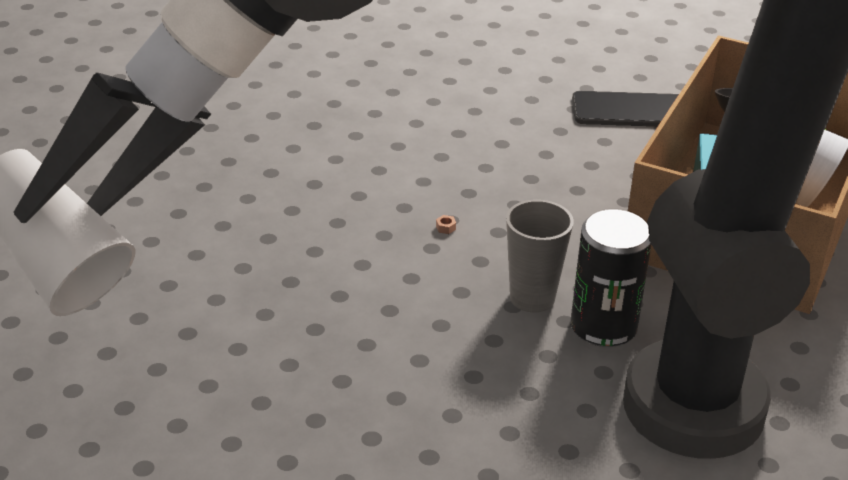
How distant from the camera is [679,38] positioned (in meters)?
1.731

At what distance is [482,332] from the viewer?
1247 millimetres

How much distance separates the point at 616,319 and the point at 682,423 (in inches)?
5.44

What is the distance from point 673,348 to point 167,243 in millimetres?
554

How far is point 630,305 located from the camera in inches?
47.33

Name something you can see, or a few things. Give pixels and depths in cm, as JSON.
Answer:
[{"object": "phone", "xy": [621, 108], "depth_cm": 156.8}, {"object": "cup", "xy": [536, 254], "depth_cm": 121.8}]

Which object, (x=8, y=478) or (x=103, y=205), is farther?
(x=8, y=478)

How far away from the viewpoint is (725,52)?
4.893ft

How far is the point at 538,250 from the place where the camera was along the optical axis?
121.4 centimetres

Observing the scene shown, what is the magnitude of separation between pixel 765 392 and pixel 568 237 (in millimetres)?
232

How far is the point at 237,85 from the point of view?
160.9cm

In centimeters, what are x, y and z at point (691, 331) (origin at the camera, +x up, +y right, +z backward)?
(-7.7, 22.5, -107.3)

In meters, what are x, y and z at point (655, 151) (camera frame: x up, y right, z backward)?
(0.092, 0.242, -1.330)

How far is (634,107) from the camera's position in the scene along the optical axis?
1571 mm

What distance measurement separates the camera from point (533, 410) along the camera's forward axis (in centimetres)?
116.4

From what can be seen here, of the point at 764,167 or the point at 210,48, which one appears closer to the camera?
the point at 210,48

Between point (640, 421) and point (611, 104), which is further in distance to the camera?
point (611, 104)

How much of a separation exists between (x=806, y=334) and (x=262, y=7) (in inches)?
27.40
